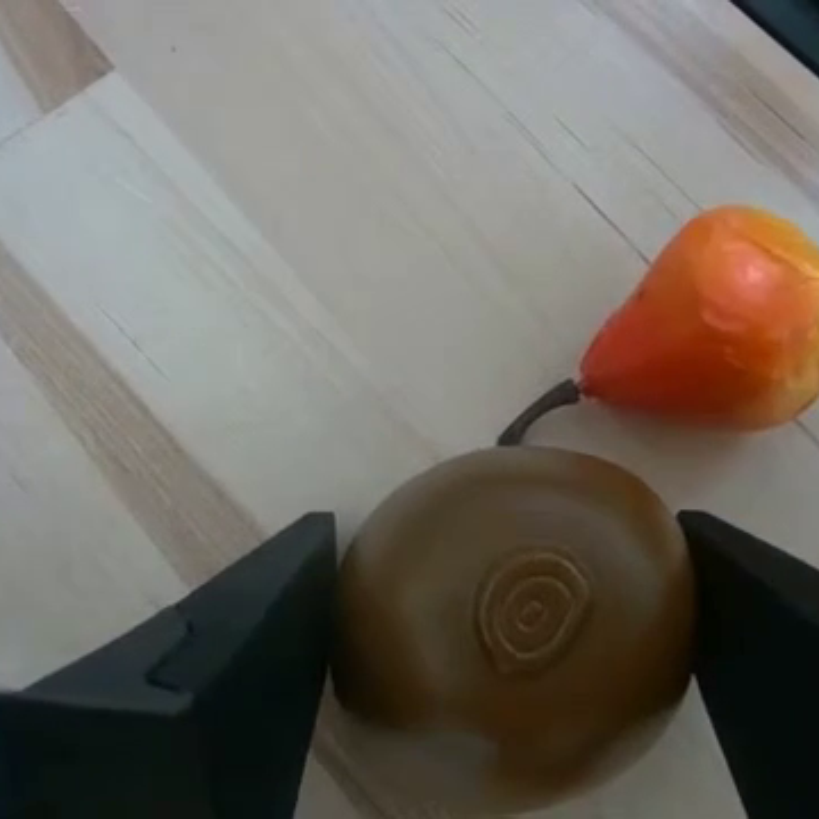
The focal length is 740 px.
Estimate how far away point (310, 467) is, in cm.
11.3
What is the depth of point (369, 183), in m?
0.13
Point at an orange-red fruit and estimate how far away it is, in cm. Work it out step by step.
Pixel: (720, 351)
Edges: (670, 414), (807, 239)
Apparent span = √((807 - 670)² + (414 - 239)²) = 222 px
True span ≈ 2.9 cm
Distance from the camera = focal length · true span / apparent span = 740 · 2.9 / 222 = 9.7 cm
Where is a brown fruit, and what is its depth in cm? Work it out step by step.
Pixel: (517, 592)
Edges: (339, 615), (690, 642)
Apparent span = √((690 - 339)² + (642 - 615)²) = 352 px
True span ≈ 4.3 cm
Distance from the camera = focal length · true span / apparent span = 740 · 4.3 / 352 = 9.0 cm
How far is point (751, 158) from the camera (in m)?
0.13
